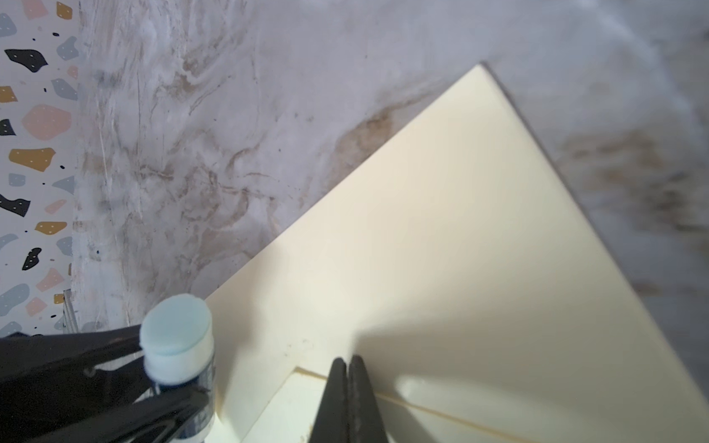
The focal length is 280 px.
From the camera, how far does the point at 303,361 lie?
0.382 feet

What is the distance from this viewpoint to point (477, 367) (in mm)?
75

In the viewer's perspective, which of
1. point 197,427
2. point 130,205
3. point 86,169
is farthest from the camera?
point 86,169

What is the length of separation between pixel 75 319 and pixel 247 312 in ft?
1.88

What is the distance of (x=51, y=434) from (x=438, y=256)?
139 mm

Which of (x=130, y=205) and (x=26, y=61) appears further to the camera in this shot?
(x=26, y=61)

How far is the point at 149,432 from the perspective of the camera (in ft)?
0.38

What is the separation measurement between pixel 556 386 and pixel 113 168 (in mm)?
404

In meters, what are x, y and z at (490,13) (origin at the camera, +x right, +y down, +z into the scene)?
(0.034, -0.049, 0.071)

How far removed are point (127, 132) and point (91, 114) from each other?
0.18 m

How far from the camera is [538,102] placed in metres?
0.07

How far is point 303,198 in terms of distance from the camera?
0.378 feet

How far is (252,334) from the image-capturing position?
140mm

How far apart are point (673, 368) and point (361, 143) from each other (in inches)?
3.40

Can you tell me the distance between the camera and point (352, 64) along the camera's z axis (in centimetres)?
9.8

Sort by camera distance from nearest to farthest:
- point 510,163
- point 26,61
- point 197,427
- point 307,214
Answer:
1. point 510,163
2. point 307,214
3. point 197,427
4. point 26,61

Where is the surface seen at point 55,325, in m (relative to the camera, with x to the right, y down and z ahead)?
(-0.621, 0.201, 0.577)

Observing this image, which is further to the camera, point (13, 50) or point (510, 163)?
point (13, 50)

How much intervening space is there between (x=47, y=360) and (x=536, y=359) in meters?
0.17

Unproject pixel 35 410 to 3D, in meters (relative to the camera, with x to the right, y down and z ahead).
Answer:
(-0.128, 0.071, 0.113)

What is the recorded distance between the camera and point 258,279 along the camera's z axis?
0.14m

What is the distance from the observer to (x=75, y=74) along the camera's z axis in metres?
0.48
